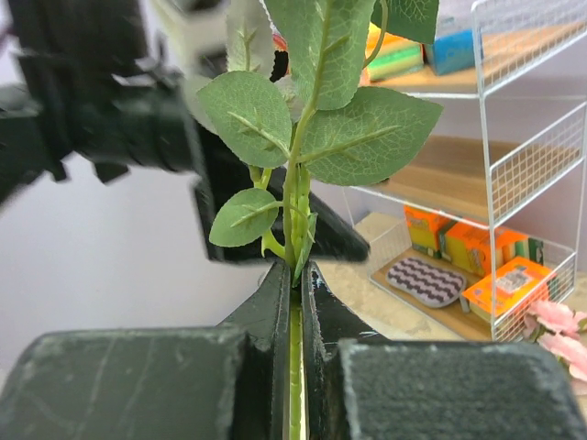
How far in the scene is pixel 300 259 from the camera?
13.2 cm

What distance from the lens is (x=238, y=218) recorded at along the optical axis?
131 millimetres

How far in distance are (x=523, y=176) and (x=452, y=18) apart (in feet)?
0.69

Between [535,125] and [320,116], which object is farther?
[535,125]

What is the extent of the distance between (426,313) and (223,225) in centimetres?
59.4

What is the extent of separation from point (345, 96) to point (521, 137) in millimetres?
568

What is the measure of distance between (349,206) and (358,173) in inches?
34.71

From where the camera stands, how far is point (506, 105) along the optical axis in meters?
0.55

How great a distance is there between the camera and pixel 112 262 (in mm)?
686

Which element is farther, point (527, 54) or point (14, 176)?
point (527, 54)

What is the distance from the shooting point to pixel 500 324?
51.7cm

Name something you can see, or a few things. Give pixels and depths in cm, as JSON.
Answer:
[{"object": "leafy rose stem", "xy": [293, 195], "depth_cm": 12.9}]

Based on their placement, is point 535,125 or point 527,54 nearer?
point 527,54

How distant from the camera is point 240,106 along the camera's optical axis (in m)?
0.12

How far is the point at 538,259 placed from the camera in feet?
2.02

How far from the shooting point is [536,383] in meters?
0.03

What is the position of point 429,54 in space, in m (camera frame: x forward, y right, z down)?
(0.420, 0.151, -0.201)

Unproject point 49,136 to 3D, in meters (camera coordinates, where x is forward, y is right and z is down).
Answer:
(0.217, -0.153, -0.055)
